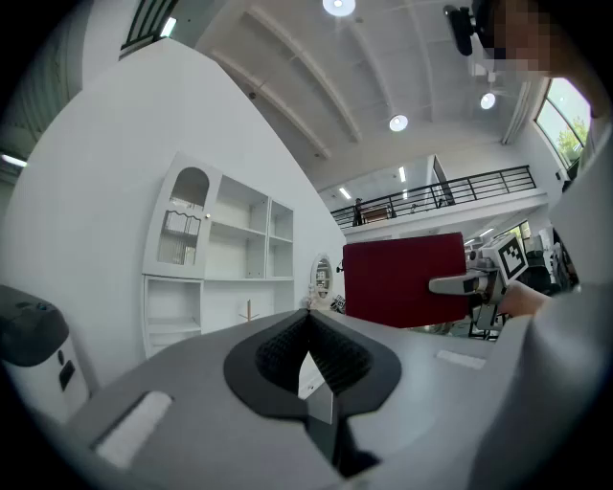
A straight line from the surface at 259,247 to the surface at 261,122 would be 5ft long.
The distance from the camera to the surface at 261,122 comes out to 5ft.
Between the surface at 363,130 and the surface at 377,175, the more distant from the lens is the surface at 377,175.
